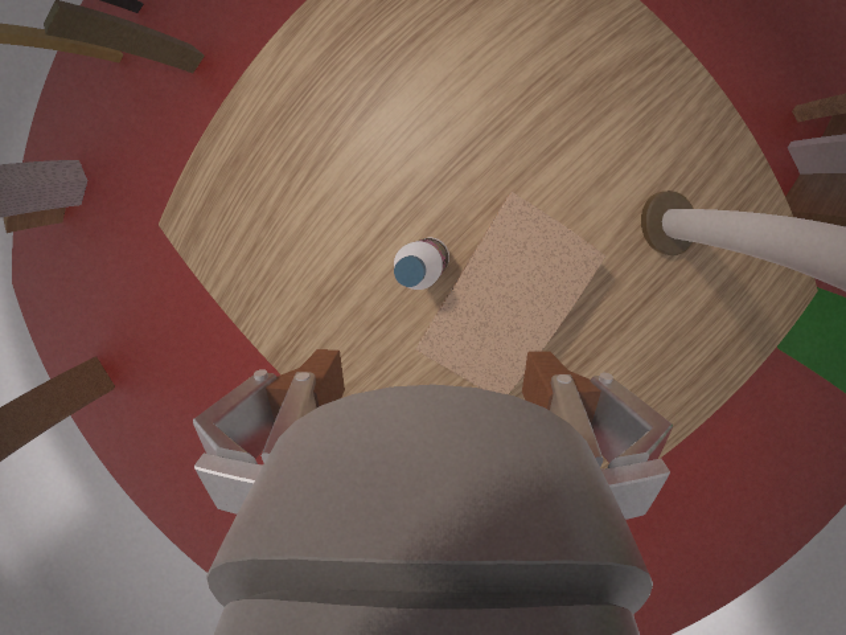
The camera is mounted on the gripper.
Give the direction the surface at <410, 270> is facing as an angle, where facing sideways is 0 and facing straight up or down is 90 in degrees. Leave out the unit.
90

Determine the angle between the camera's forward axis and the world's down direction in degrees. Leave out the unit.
20

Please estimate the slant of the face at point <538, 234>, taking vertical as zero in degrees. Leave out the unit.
90

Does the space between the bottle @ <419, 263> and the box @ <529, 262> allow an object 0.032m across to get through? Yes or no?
No

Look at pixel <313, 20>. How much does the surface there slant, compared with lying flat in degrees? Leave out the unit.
0

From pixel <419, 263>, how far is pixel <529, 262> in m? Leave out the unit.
0.132

